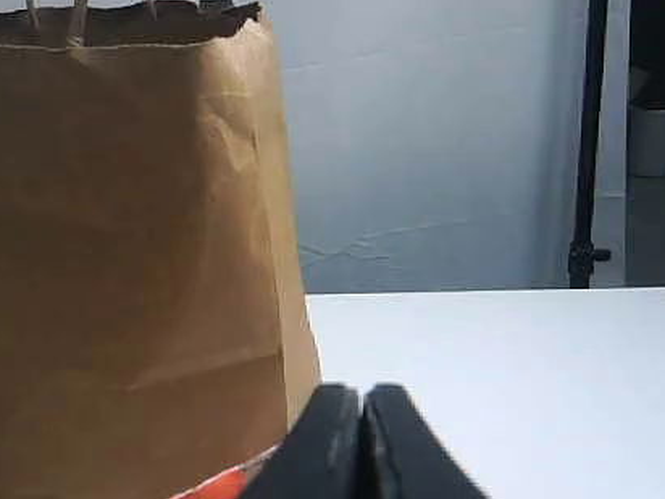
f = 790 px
**Question:** How far is it from the surface at (467, 29) over to the surface at (100, 343)? Answer in a sentence.
**Answer:** It comes to 651 millimetres.

**Question:** How far is it from the surface at (125, 270) over to the surface at (639, 33)? Answer in a sentence.
**Answer:** It comes to 3898 millimetres.

**Question:** How far is it from the surface at (63, 181) over to the surface at (370, 126)? Answer in a sentence.
**Answer:** It comes to 631 millimetres.

**Question:** Report the depth value at the surface at (100, 343). Tell me briefly.
**Answer:** Roughly 333 millimetres.

